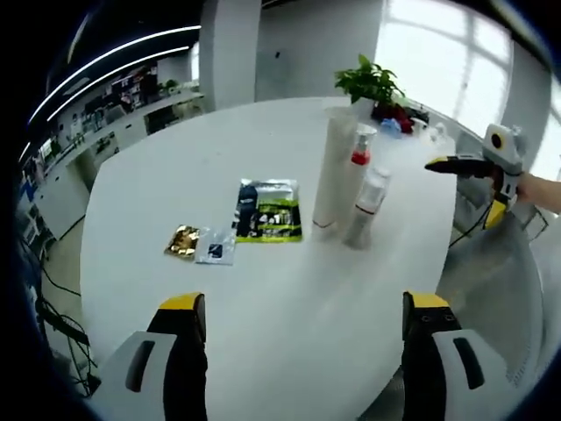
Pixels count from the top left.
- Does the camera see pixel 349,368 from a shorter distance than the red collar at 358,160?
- Yep
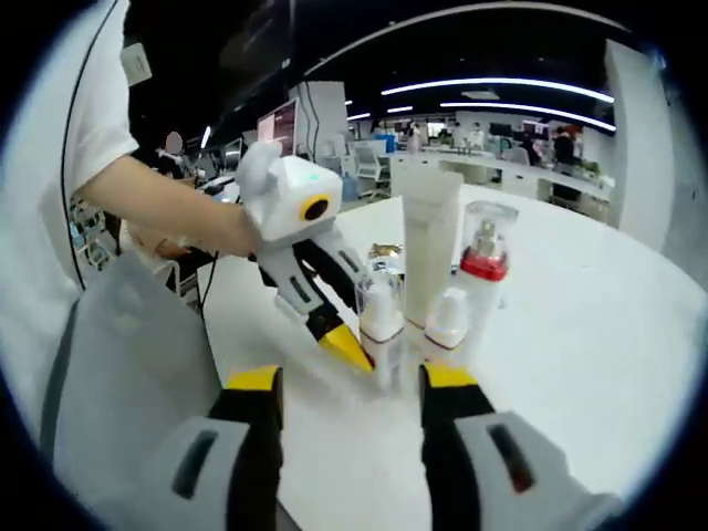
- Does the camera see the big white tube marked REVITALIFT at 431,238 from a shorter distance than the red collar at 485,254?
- Nope
